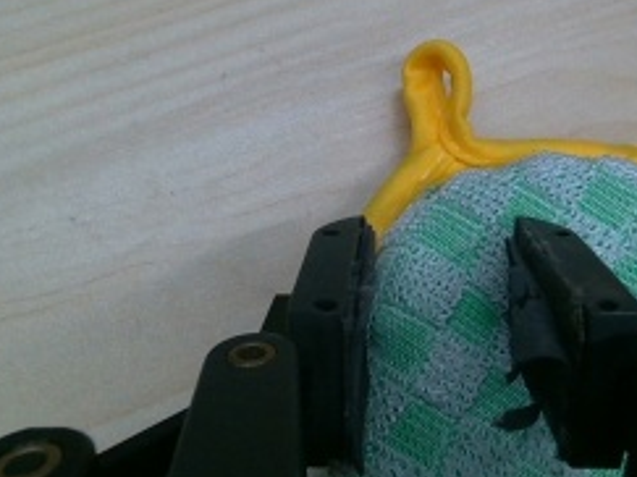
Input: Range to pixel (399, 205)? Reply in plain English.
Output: 4.7 in, roughly.
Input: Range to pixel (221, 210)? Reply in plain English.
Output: 5.3 in, roughly.
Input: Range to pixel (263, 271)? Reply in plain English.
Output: 5.2 in, roughly.
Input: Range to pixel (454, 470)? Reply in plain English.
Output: 3.6 in, roughly.
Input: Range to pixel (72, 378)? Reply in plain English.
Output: 5.0 in, roughly.
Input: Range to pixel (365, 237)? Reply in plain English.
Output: 3.8 in, roughly.
